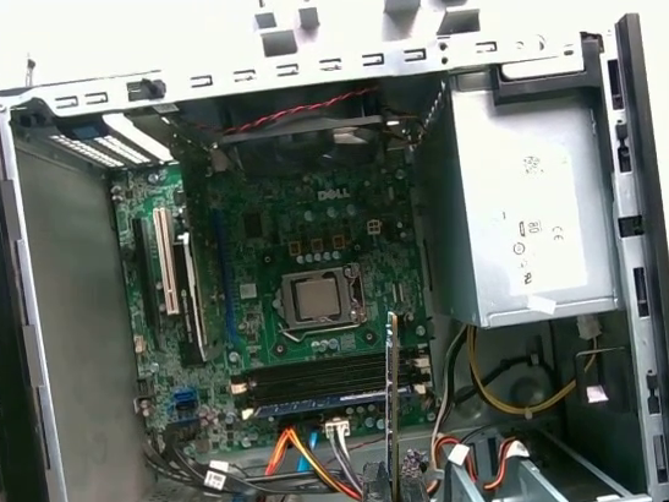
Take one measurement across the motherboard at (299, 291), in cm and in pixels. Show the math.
Real size ≈ 24.6 cm
Edge pixels: (130, 311), (421, 278)
Size in pixels = √((421 - 130)² + (311 - 278)²) = 293 px
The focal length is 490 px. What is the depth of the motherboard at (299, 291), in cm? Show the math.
Distance from the camera = focal length · real size / size in pixels = 490 · 24.6 / 293 = 41.1 cm
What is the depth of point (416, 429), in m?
0.422
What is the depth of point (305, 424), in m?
0.390
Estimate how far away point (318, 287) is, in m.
0.403
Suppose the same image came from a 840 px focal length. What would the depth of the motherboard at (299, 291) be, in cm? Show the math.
Distance from the camera = focal length · real size / size in pixels = 840 · 24.6 / 293 = 70.5 cm
